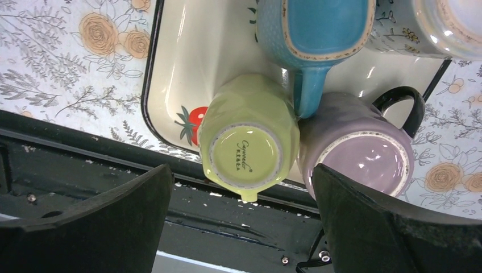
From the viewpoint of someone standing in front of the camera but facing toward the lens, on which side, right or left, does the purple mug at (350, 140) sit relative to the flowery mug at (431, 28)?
right
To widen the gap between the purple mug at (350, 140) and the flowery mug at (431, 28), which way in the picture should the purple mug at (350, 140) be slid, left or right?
left
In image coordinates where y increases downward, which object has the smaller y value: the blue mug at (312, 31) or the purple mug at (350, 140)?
the blue mug
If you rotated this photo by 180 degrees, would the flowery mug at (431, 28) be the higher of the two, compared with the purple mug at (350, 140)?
no
